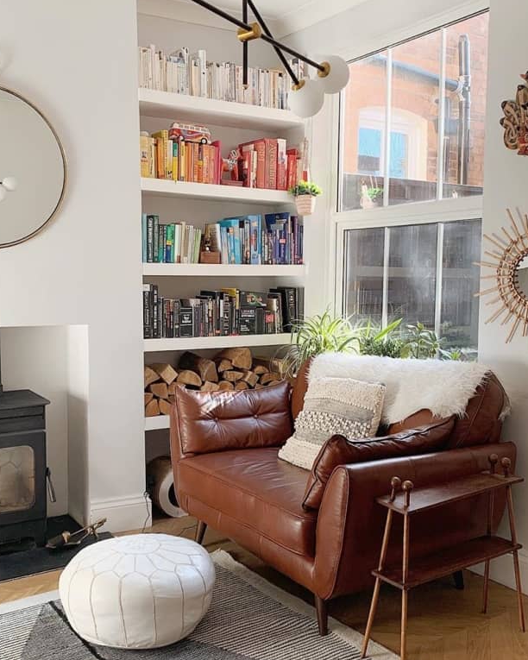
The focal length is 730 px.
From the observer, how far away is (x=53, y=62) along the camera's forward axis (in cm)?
332

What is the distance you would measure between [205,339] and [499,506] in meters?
1.76

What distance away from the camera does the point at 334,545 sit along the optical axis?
2404 mm

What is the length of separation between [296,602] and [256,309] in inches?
70.5

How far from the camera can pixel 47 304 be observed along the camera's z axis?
338 centimetres

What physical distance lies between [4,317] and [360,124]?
7.07 feet

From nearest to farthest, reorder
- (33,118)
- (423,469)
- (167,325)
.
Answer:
(423,469)
(33,118)
(167,325)

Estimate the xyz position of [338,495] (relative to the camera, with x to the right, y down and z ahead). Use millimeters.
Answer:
(245, 545, 2387)

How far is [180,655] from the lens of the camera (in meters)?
2.42

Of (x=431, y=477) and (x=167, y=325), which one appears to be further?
(x=167, y=325)

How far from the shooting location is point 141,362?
369 centimetres

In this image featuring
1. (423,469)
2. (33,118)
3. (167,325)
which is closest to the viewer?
(423,469)

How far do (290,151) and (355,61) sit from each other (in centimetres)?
60

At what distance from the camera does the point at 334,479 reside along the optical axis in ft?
7.93

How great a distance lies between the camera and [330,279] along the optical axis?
4.21 meters

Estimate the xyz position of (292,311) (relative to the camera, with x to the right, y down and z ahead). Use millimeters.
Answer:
(165, -107, 4296)

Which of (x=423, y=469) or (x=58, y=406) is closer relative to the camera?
(x=423, y=469)

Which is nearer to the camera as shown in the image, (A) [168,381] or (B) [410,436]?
(B) [410,436]

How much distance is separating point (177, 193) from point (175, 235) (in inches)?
8.9

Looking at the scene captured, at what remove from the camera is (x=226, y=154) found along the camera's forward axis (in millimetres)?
4294

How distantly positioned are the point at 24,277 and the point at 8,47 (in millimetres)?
1016

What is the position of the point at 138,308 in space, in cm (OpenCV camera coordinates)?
(-64, -11, 366)

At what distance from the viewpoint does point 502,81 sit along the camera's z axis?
3.07 m
